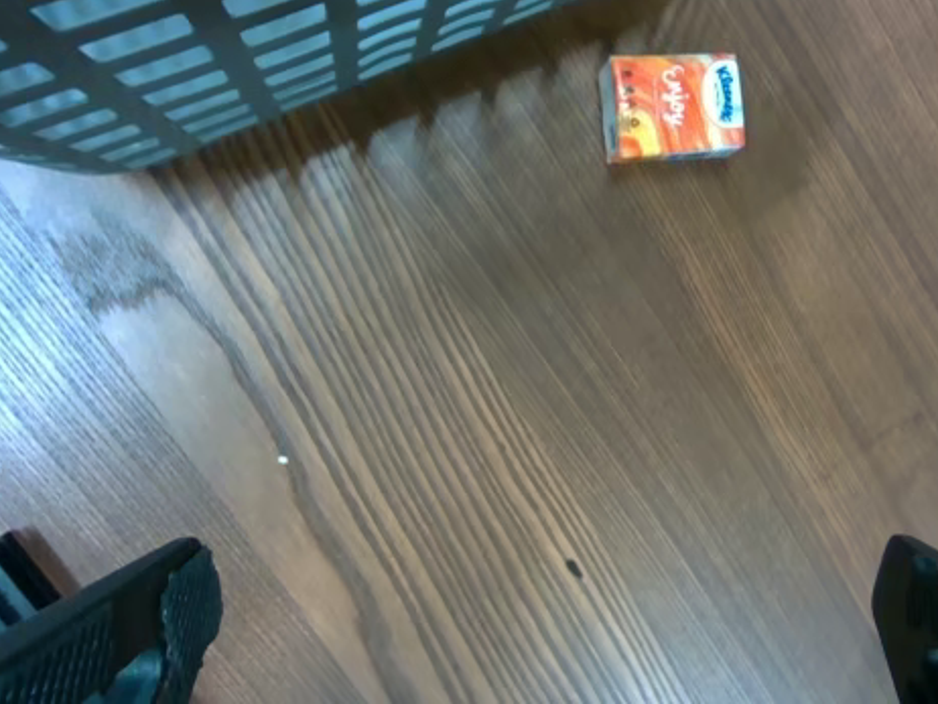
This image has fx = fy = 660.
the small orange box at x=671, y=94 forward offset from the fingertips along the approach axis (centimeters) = 29.6
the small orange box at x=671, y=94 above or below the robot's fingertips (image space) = above
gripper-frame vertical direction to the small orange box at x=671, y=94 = up
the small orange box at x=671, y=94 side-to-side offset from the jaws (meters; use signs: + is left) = -0.065
